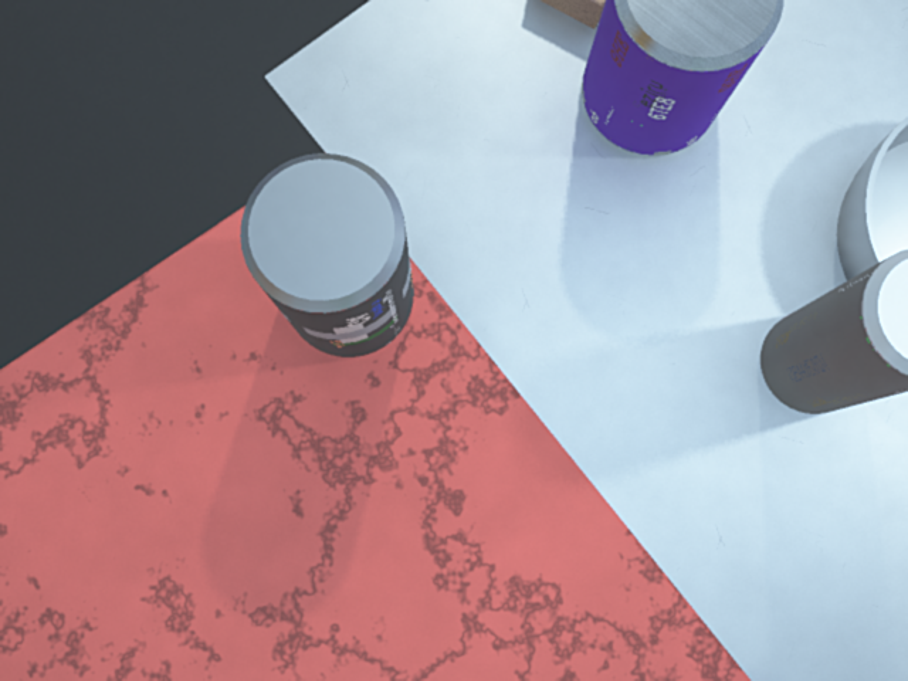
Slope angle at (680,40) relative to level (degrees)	0
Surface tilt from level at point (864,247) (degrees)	88
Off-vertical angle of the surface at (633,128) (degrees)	0
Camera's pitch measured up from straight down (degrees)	10
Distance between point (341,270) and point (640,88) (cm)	17
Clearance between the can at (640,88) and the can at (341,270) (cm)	12
